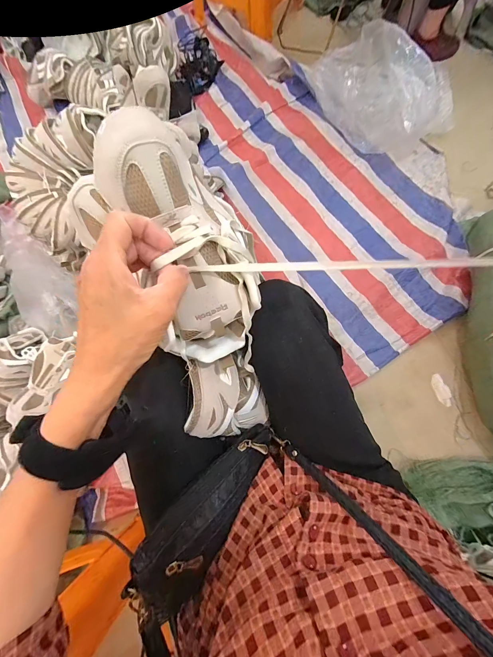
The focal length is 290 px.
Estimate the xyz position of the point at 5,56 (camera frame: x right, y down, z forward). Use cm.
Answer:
(-94.6, -107.0, 112.1)

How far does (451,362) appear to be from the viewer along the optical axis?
83.2cm

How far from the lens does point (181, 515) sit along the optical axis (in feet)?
0.931

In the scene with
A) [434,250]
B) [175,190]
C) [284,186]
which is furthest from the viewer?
[284,186]

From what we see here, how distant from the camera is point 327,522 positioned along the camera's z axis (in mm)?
296

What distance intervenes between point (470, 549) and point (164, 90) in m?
1.285

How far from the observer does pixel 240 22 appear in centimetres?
112.4

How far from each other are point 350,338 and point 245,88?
3.369 ft

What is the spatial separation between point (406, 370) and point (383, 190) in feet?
2.044

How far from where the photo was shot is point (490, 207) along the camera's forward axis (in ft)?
3.233

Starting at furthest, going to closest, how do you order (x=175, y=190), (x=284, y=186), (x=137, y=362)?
1. (x=284, y=186)
2. (x=175, y=190)
3. (x=137, y=362)

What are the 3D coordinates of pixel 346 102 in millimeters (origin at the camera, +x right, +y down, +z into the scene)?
(336, -761, 958)

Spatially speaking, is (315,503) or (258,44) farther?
(258,44)

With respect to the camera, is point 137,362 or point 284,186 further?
point 284,186

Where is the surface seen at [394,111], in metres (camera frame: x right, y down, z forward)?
(0.467, -0.686, 0.900)

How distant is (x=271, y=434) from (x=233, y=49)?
56.08 inches

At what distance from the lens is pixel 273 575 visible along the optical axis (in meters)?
0.272

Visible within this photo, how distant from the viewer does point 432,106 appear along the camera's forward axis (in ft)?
2.930

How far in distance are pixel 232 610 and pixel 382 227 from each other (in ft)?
3.352

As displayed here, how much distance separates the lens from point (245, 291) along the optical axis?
29.0 cm

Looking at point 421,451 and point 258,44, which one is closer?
point 421,451

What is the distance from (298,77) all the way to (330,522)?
1.367 meters

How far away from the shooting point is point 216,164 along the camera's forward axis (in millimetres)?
1010
